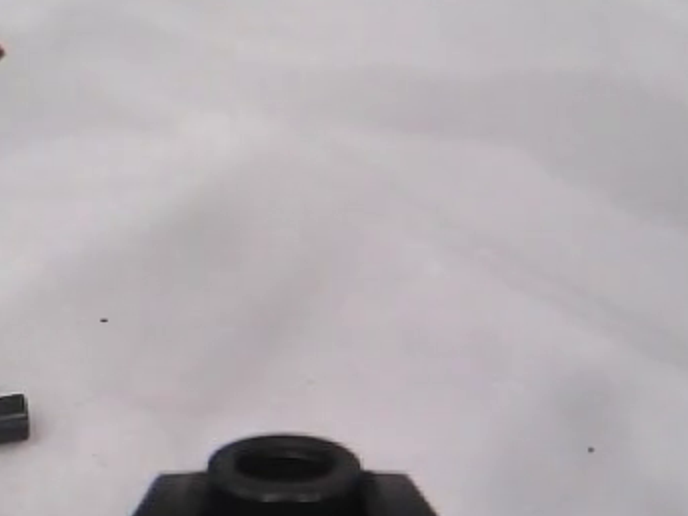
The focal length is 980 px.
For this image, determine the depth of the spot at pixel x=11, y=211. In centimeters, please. 46.7 cm
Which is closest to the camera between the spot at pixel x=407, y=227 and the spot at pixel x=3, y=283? The spot at pixel x=3, y=283
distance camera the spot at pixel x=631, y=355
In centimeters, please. 47.8 cm
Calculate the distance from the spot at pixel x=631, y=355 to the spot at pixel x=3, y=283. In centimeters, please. 29.3 cm
